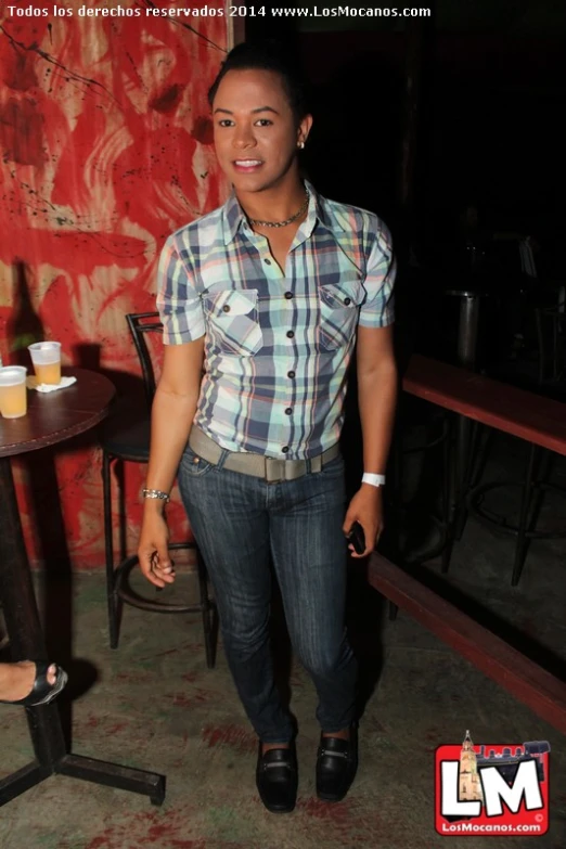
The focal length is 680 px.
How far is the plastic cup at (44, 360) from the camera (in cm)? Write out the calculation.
Opposite edges: (45, 341), (45, 385)
True span ≈ 13.8 cm
Span in the image = 385 − 341 = 44 px
Depth = focal length × true span ÷ span in the image = 680 × 13.8 ÷ 44 = 213.3 cm
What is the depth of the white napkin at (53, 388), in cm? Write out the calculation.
Opposite edges: (26, 382), (76, 383)
True span ≈ 15.8 cm
Span in the image = √((76 − 26)² + (383 − 382)²) = 50 px
Depth = focal length × true span ÷ span in the image = 680 × 15.8 ÷ 50 = 214.9 cm
